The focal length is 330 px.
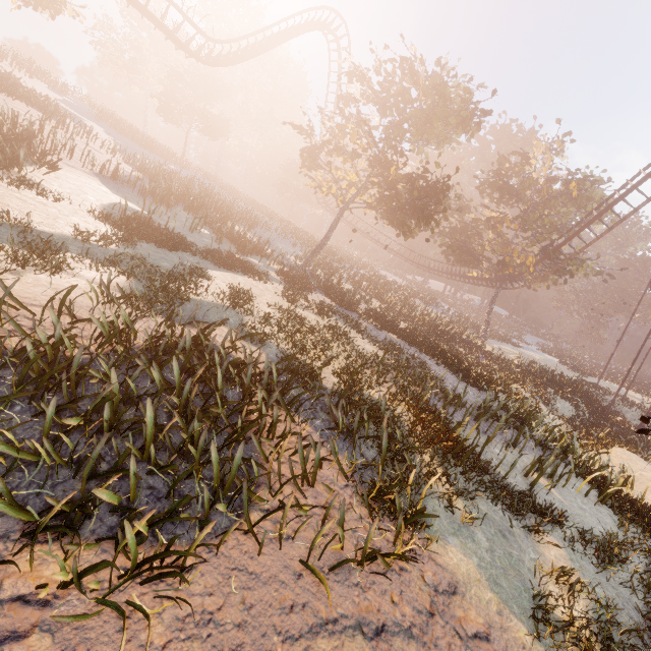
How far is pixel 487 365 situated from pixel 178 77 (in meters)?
46.0

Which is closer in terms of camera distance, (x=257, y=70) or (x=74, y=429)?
(x=74, y=429)

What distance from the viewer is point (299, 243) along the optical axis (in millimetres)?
34719

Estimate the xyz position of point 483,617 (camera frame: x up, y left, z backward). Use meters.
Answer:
(-4.10, -2.22, -4.56)

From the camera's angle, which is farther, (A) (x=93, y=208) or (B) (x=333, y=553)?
(A) (x=93, y=208)

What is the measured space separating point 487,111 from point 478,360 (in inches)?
663

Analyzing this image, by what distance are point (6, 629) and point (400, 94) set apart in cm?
2385

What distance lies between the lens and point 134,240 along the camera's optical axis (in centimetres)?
1172

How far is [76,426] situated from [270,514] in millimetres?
2642

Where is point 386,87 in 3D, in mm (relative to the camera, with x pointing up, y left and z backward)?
(13032, -3321, -17859)

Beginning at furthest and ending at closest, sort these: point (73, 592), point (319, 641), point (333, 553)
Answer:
point (333, 553) > point (319, 641) > point (73, 592)

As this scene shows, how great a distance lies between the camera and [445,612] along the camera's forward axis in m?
4.33

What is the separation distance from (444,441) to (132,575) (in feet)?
24.5

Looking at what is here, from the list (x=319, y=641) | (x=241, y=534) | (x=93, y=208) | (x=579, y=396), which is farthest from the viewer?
(x=579, y=396)

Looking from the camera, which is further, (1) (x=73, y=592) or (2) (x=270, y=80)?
(2) (x=270, y=80)

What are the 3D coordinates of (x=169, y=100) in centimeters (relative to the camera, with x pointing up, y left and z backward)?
(2643, 1832, -3819)

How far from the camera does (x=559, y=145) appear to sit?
105 ft

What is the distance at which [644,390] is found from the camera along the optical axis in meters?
39.8

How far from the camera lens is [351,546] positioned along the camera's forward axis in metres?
4.50

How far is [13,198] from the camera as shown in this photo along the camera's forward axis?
404 inches

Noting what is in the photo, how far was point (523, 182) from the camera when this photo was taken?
101 feet

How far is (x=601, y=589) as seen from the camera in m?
6.14

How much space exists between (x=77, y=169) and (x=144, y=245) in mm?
7963
